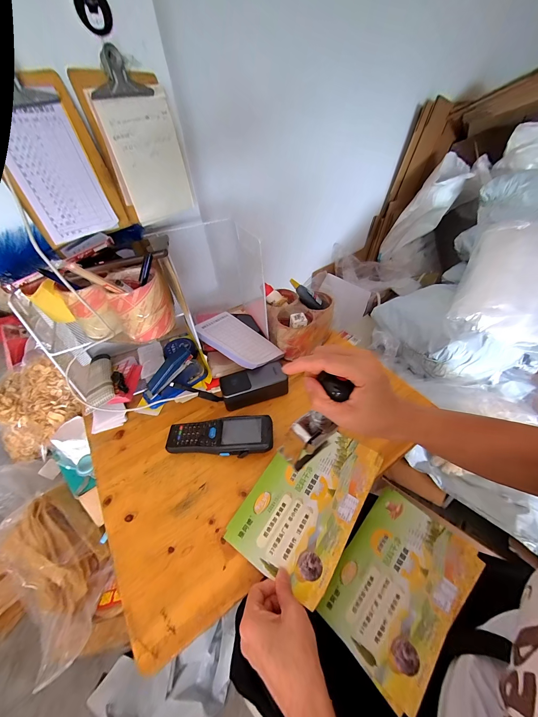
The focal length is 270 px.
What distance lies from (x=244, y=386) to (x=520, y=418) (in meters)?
0.70

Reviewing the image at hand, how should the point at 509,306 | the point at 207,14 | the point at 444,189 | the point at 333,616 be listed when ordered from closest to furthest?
1. the point at 333,616
2. the point at 207,14
3. the point at 509,306
4. the point at 444,189

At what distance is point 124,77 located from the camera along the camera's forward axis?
0.42 metres

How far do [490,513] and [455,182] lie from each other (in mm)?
1203

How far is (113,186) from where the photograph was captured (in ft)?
1.52

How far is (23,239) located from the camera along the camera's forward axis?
1.407 feet

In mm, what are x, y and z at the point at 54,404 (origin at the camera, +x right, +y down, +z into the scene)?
(-577, 125, 723)

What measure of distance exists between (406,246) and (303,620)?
1.49 m

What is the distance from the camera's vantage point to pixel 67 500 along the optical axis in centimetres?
77.2

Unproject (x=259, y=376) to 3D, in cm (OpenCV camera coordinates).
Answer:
(-1.9, 3.5, 52.3)

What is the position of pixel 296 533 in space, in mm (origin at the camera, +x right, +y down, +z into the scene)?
(37, 239, 367)

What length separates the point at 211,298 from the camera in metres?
0.80

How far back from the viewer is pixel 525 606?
226 millimetres

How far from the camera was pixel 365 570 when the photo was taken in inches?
15.64

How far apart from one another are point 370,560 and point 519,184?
1.30m

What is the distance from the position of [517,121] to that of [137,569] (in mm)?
1968

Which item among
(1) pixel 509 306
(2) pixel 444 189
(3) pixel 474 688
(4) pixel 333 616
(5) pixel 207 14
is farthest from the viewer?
(2) pixel 444 189

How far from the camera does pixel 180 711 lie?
54.8 centimetres

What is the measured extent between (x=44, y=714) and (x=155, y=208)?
1106 millimetres

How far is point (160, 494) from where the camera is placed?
42.1cm

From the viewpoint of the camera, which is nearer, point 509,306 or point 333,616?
point 333,616

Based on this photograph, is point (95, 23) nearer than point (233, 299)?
Yes

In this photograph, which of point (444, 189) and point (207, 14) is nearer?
point (207, 14)
